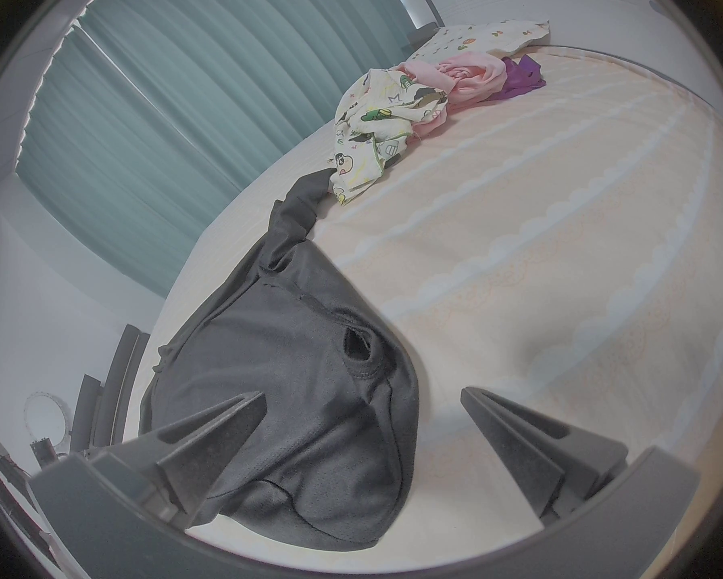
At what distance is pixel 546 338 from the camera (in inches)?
3.41

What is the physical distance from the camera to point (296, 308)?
0.637 ft

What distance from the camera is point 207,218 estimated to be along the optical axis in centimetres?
145.5

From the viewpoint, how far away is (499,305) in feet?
0.358

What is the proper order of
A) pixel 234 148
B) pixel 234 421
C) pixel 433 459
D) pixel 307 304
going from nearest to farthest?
pixel 234 421
pixel 433 459
pixel 307 304
pixel 234 148

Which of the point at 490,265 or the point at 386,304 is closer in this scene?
the point at 490,265

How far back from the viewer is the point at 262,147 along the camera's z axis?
3.960 ft

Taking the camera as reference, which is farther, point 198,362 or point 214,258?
point 214,258

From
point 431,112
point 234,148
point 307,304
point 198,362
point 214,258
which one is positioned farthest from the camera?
point 234,148

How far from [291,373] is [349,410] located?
0.065 metres

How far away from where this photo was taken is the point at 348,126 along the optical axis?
0.317 metres

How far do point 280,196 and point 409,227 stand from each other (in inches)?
16.37

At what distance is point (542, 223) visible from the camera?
11.6 cm

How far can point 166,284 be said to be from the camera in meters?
1.770

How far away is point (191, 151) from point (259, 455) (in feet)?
5.947

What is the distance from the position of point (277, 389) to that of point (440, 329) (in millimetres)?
136

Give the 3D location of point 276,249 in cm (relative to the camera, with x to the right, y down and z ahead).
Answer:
(-10.0, -4.7, 23.3)

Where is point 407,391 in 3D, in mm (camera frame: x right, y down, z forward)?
(25, 55, 106)

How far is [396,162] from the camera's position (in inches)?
10.22

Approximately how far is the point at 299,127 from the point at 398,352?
1.621 meters

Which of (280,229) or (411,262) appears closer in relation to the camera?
(411,262)

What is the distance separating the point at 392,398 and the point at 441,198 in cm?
17.2

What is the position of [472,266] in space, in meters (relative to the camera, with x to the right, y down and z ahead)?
(0.075, -0.015, 0.131)
